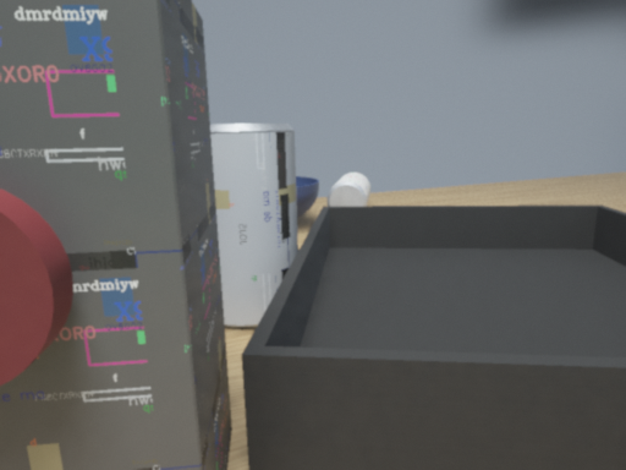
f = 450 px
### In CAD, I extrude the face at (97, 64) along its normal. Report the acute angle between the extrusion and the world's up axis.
90°

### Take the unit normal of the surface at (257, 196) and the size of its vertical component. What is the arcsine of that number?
0°

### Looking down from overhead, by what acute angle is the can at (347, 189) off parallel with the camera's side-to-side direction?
81°

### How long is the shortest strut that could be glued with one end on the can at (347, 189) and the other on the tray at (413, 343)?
0.151m

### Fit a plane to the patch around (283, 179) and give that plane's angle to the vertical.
0°

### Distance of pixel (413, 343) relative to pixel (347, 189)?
0.362m

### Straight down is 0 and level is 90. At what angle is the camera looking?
77°

